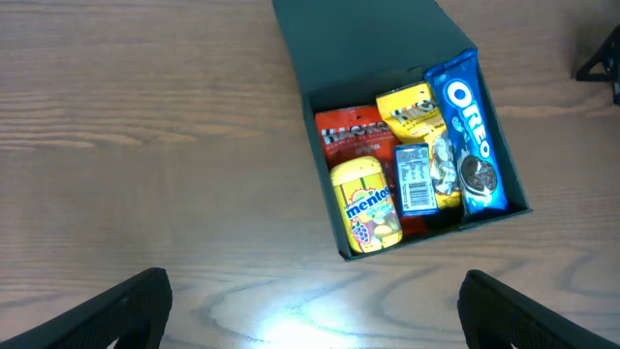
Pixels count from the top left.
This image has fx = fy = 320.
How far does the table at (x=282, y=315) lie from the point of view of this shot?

38 cm.

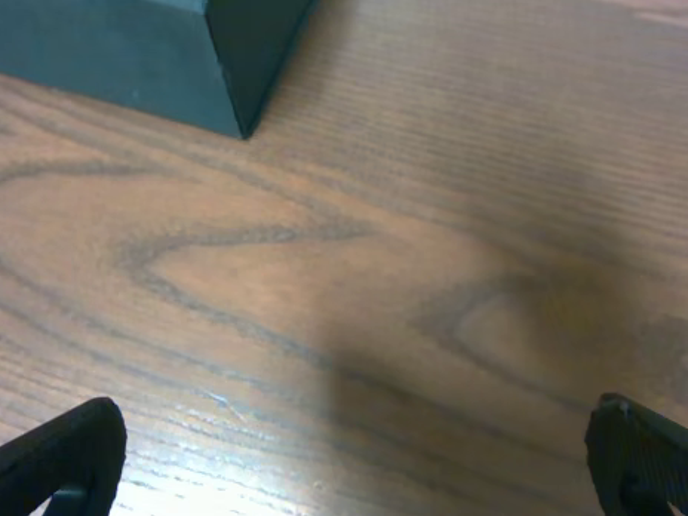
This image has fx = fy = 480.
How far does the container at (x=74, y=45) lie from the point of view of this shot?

21 cm.

